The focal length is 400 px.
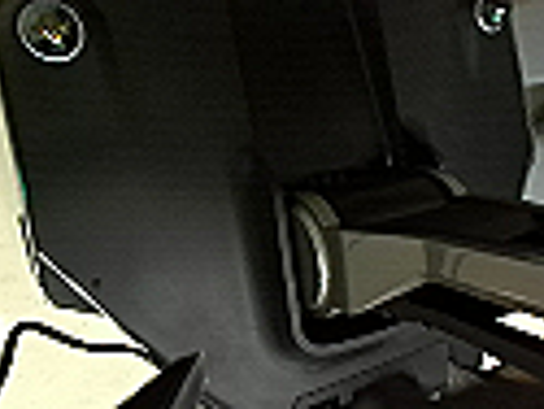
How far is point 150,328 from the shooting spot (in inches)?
14.89

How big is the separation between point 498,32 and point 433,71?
13.4 centimetres

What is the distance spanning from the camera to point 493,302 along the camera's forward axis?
259mm

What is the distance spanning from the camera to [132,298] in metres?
0.38

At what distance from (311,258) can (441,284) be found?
0.12m

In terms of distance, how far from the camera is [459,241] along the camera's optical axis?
273mm

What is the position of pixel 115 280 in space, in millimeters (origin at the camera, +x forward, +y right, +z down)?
(372, -149, 73)

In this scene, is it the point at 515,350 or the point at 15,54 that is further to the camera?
the point at 15,54

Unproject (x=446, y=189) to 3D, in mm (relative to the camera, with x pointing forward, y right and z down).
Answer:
(408, 177, -16)

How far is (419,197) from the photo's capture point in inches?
15.52

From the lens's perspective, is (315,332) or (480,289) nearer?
(480,289)

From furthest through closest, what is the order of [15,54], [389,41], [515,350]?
[389,41]
[15,54]
[515,350]

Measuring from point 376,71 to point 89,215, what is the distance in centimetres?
38.3

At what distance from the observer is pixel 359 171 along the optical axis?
0.50 m

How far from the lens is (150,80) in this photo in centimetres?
38.7

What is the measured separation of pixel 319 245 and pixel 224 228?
10.5cm

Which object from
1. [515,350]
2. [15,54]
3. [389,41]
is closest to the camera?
[515,350]

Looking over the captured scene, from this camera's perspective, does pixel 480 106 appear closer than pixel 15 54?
No

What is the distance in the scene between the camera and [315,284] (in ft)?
1.22

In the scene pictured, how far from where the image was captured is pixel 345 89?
1.670ft

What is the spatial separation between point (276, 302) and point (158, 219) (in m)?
0.14

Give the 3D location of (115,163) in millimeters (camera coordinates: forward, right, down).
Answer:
(376, -151, -40)

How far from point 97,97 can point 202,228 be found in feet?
0.52
